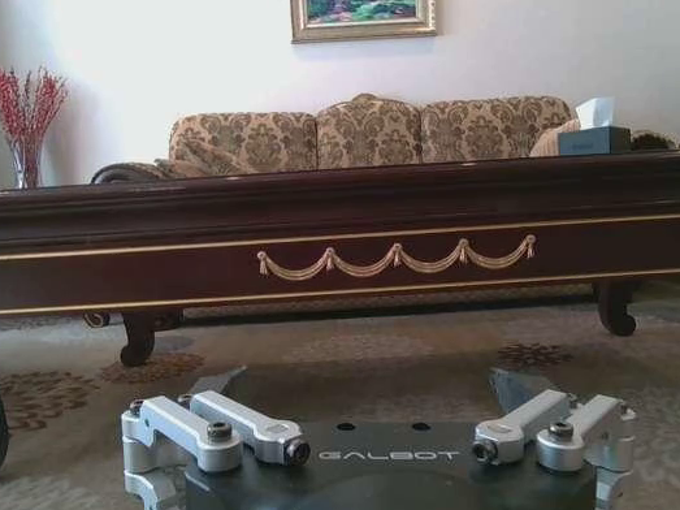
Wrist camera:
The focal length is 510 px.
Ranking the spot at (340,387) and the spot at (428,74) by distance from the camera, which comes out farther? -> The spot at (428,74)
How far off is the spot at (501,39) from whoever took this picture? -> 9.1 ft
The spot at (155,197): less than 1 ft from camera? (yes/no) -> No
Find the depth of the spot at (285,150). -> 8.3 ft
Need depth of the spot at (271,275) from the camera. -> 2.7 ft
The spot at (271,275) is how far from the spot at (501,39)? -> 8.2 ft
